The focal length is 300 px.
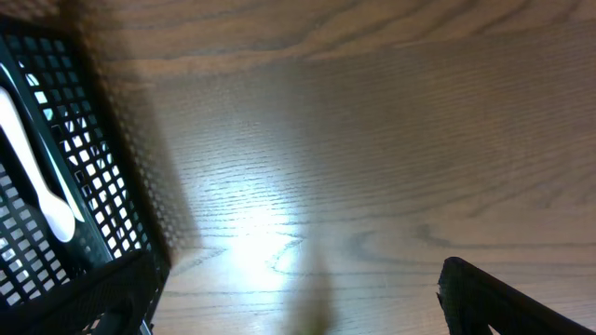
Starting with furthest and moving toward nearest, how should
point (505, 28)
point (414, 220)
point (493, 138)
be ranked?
point (414, 220)
point (493, 138)
point (505, 28)

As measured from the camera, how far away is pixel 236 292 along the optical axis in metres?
0.35

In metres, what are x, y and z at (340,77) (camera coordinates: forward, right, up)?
(0.270, 0.040, 0.079)

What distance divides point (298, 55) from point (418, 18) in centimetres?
10.5

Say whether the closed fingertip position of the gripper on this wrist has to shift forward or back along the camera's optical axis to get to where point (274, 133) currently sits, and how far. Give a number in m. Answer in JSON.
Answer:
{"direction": "forward", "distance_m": 0.194}

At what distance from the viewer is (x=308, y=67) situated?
268mm

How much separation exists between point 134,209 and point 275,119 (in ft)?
0.54

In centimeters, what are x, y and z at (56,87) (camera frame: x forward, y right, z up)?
(22.6, -18.1, 6.0)

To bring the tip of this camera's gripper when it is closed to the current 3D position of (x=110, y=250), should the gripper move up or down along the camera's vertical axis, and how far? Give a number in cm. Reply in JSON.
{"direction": "down", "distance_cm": 3.4}

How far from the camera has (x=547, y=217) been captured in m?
0.31

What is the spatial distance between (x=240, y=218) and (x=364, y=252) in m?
0.14

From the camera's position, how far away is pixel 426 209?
1.026 feet

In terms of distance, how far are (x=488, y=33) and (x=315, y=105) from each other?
0.16 metres

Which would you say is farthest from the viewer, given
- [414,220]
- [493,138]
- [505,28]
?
[414,220]

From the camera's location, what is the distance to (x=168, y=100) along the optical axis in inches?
11.00

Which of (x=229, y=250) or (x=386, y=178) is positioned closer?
(x=386, y=178)

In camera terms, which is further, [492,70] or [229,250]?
[229,250]

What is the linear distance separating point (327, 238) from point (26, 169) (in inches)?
12.01

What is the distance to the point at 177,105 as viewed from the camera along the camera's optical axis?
281 millimetres

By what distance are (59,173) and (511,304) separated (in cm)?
26.1

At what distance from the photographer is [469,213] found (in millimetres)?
313

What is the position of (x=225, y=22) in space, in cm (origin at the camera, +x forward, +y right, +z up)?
(25.6, -5.9, 12.2)

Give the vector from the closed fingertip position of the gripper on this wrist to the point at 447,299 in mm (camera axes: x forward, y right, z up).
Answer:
(-3, 47, -6)

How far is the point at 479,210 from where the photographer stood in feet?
1.02

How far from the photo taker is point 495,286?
7.2 centimetres

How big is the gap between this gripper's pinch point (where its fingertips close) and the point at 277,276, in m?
0.27

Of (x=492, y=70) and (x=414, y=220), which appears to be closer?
(x=492, y=70)
